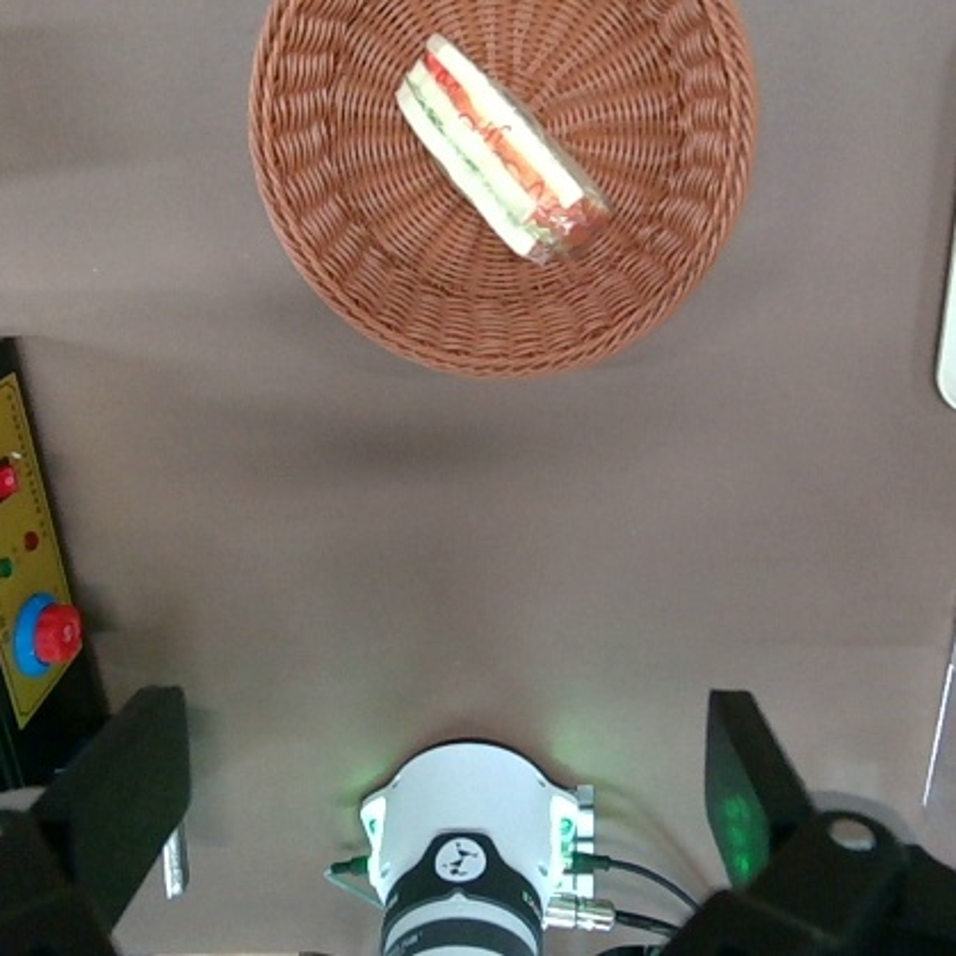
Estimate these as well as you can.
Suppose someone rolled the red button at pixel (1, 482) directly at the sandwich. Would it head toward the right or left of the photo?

right

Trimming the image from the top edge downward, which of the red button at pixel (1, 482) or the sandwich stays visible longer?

the red button

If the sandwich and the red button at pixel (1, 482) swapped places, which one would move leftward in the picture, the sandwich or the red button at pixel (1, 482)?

the sandwich

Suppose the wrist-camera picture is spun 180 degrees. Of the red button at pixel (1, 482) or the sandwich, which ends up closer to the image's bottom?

the sandwich

